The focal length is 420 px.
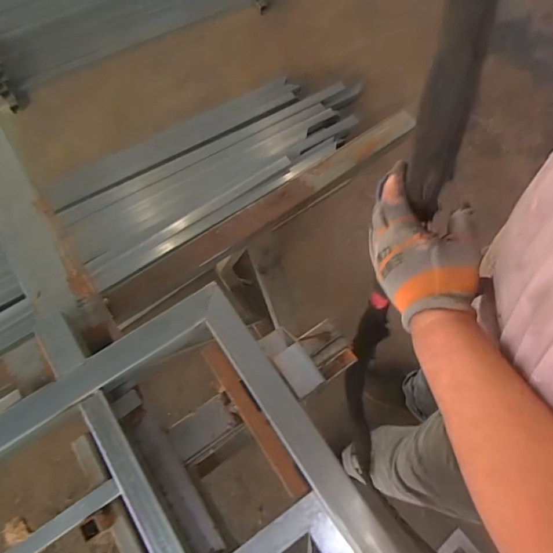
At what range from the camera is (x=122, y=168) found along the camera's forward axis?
4.996 feet

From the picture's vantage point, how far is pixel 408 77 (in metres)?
1.645

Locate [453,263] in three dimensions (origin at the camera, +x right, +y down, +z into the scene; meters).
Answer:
(0.165, -0.012, 0.398)

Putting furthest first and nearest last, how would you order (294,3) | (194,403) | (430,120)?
(294,3), (194,403), (430,120)

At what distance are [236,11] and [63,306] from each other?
1796 millimetres

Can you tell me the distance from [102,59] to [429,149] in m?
1.975

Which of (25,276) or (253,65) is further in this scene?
(253,65)

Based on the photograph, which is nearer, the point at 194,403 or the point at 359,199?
the point at 194,403

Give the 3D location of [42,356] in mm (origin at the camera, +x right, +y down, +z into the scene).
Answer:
(-306, 104, 555)

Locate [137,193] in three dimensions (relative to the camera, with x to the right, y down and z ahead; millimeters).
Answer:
(-491, -292, 1501)

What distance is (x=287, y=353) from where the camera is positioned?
539 millimetres

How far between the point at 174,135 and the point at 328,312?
0.865 meters

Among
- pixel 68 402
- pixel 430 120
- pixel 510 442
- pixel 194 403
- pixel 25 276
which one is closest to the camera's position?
pixel 510 442

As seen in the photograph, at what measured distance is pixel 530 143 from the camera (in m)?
1.578

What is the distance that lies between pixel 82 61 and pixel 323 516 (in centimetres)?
204.1

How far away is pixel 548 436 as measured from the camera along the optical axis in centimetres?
31.1

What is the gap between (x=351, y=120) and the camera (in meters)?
1.554

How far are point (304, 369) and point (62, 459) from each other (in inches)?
43.39

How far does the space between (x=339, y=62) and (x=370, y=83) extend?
15.3 cm

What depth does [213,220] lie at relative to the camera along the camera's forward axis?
140.7 cm

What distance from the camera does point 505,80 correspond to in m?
1.650

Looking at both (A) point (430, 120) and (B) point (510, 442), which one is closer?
(B) point (510, 442)

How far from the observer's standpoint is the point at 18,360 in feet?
1.804
